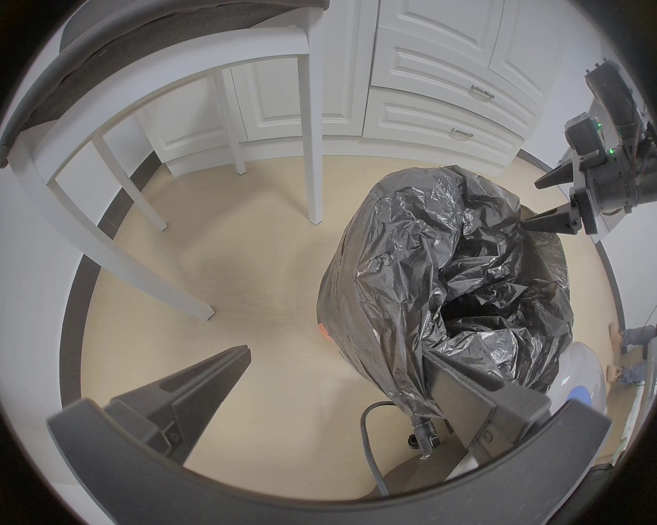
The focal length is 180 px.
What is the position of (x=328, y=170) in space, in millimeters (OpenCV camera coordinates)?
(1, -319, 567)

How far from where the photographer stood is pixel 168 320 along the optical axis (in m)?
0.311

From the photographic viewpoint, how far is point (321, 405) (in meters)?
0.255

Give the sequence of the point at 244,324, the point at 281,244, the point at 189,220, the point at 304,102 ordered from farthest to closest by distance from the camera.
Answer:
the point at 189,220 → the point at 281,244 → the point at 244,324 → the point at 304,102

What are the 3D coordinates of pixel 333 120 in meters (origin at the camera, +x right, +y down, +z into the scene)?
(0.019, -0.474, 0.488)

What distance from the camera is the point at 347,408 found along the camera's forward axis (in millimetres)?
252

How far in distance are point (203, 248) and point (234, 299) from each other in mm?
182

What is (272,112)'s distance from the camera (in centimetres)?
44.7

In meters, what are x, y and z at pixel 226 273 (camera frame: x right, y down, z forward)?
(-0.232, 0.024, 0.372)

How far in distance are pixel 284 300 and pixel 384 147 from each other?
25.57 inches

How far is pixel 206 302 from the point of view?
13.29 inches

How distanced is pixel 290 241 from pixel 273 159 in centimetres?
40.7

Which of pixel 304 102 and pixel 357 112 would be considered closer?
pixel 304 102

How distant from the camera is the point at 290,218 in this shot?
1.481 ft

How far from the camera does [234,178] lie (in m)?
0.546

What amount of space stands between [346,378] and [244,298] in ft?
0.832

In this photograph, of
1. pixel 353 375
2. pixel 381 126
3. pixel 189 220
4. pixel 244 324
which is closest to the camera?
pixel 353 375

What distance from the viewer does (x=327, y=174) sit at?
553 millimetres

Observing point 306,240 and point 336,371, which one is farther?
point 306,240

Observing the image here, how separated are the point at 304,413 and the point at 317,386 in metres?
0.053

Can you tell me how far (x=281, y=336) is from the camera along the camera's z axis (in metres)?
0.314

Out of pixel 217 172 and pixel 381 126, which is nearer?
pixel 381 126

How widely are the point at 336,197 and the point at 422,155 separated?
0.457 meters
